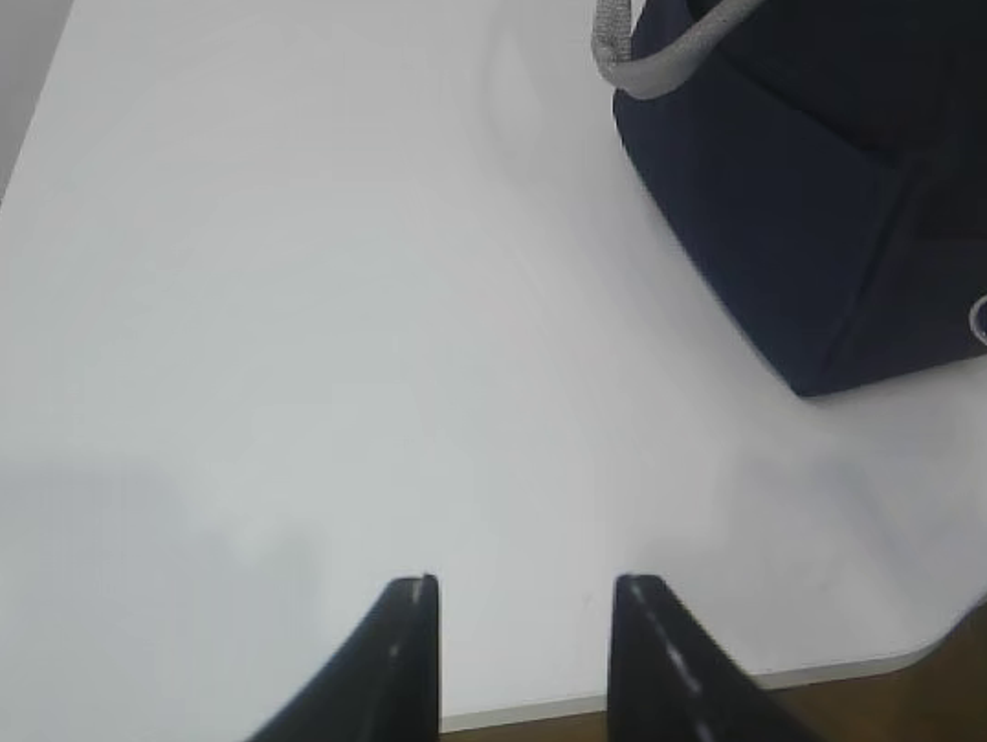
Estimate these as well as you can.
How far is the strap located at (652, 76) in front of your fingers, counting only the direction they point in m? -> 0.279 metres along the approach axis.
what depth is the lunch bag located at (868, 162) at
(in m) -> About 0.311 metres.
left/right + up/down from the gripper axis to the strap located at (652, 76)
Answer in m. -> In the gripper's frame, pointing the fingers straight at the strap located at (652, 76) calls for a shift of 0.052 metres to the right and 0.068 metres up.
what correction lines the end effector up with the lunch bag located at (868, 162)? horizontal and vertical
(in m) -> Adjust 0.119 metres to the right and 0.041 metres up.
